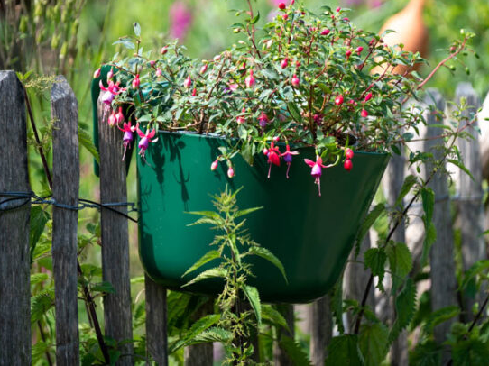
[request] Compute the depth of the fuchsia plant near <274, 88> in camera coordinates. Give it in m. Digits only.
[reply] 1.32
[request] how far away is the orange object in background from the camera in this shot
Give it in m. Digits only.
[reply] 2.19
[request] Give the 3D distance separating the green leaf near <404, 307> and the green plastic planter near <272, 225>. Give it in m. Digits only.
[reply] 0.26
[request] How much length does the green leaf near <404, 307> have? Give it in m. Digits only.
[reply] 0.09
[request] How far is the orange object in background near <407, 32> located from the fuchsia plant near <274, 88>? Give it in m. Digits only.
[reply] 0.92
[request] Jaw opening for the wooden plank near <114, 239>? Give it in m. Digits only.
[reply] 0.03
